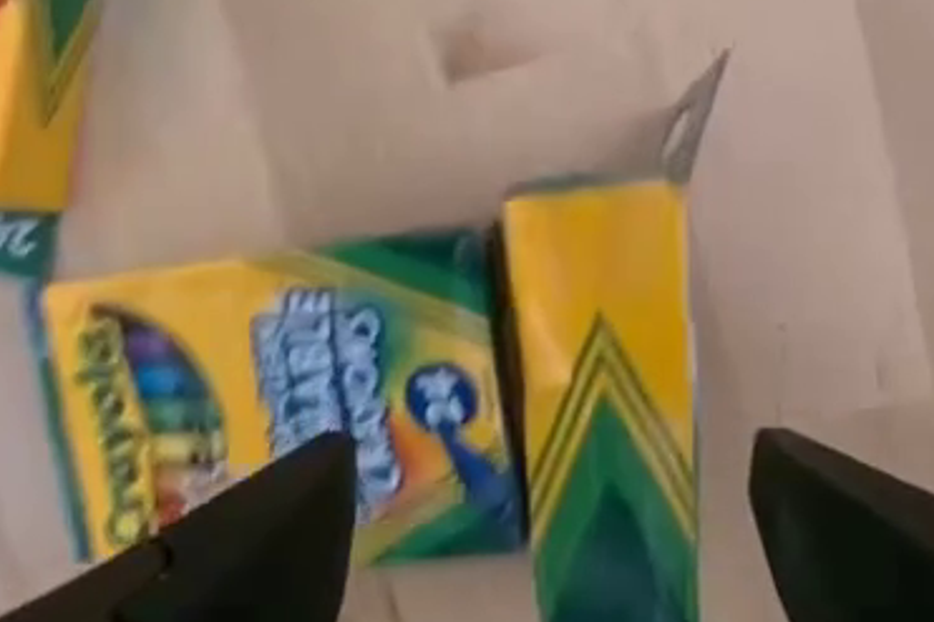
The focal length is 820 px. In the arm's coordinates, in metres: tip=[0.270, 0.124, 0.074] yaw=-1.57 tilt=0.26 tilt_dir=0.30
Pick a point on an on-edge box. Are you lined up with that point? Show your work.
On-edge box: pixel (615, 446)
Where the gripper would land: (564, 430)
Gap right in the picture ≈ 0.008 m
Gap up in the picture ≈ -0.003 m
Picture right, in the arm's axes = (cos(yaw), sin(yaw)) = (cos(-1.57), sin(-1.57)) = (0.001, -1.000)
Picture up, in the arm's axes = (-sin(yaw), cos(yaw)) = (1.000, 0.001)
Move = gap right · picture right + gap up · picture up = 0.008 · (0.001, -1.000) + (-0.003) · (1.000, 0.001) = (-0.003, -0.008) m
New position = tip + move = (0.270, 0.124) + (-0.003, -0.008) = (0.267, 0.116) m
Distance to move = √((-0.003)² + (-0.008)²) = 0.009 m
Lined up (within 0.02 m)? 0.009 < 0.02, so yes
